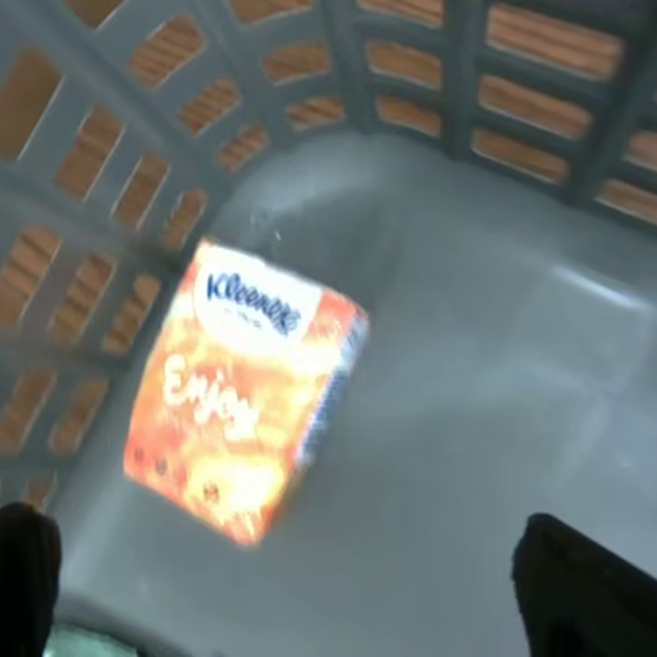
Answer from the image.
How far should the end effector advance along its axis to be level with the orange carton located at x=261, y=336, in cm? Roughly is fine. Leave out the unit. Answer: 8
